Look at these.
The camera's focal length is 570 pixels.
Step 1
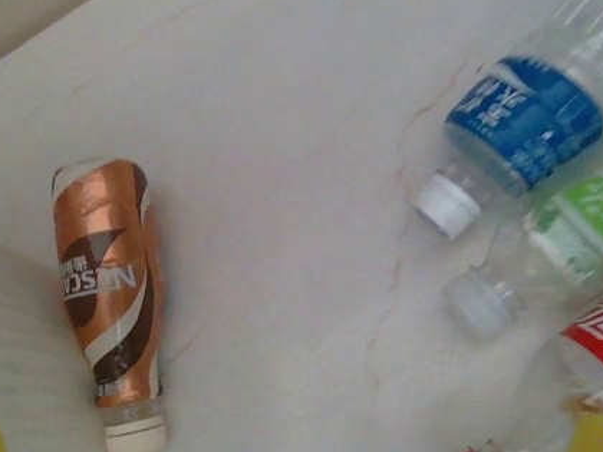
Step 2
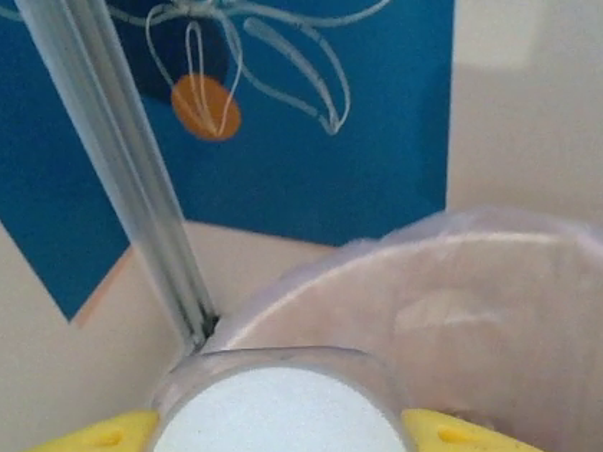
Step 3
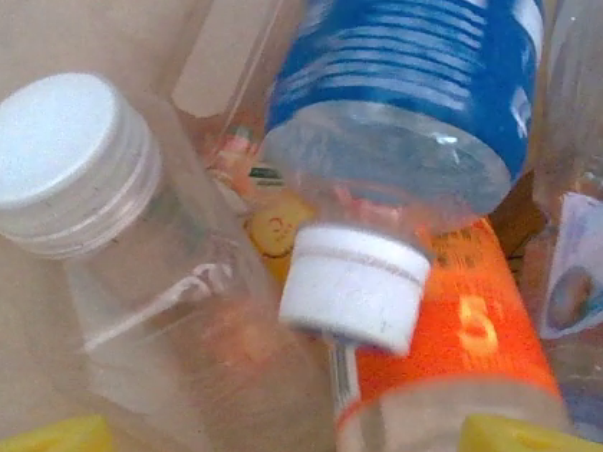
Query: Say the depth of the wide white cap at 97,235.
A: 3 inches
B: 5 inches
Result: B
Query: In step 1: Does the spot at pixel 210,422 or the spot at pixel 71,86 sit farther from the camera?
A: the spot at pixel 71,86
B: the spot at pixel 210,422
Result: A
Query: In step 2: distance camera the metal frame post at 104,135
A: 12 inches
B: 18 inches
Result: B
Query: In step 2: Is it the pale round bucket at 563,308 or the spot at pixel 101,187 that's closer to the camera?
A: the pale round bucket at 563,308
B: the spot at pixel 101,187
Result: A
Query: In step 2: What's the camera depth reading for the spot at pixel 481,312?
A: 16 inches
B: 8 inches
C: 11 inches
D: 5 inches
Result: C
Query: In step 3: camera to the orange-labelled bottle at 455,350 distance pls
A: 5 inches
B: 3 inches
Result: A
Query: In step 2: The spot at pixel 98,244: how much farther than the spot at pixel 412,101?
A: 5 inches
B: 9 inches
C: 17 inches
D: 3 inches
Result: A
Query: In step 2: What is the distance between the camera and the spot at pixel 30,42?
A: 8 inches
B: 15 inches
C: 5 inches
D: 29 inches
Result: B
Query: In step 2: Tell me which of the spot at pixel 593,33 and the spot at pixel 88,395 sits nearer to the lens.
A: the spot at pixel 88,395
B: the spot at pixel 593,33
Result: B
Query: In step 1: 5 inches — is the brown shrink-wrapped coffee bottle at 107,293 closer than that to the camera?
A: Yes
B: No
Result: B
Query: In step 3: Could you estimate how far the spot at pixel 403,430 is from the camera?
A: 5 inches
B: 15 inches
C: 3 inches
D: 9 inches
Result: A
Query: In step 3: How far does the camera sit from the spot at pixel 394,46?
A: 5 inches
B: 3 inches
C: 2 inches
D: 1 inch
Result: A
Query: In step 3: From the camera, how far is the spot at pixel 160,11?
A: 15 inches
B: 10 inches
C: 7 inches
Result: C
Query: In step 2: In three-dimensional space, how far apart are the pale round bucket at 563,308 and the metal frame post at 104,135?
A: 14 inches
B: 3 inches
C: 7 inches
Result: A
